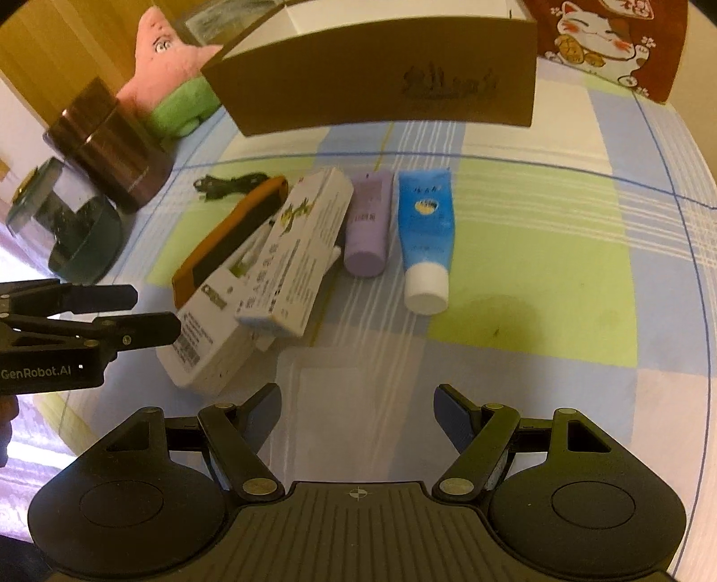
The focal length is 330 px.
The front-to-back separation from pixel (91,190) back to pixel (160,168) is 2.9 inches.
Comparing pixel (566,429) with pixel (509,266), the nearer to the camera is pixel (566,429).
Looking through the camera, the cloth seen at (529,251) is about 8.5 inches away.
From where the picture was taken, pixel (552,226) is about 8.6 inches away.
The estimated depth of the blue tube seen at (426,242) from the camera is 8.5 inches.
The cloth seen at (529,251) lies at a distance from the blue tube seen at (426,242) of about 3.1 inches.
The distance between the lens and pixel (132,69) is 13.9 inches.
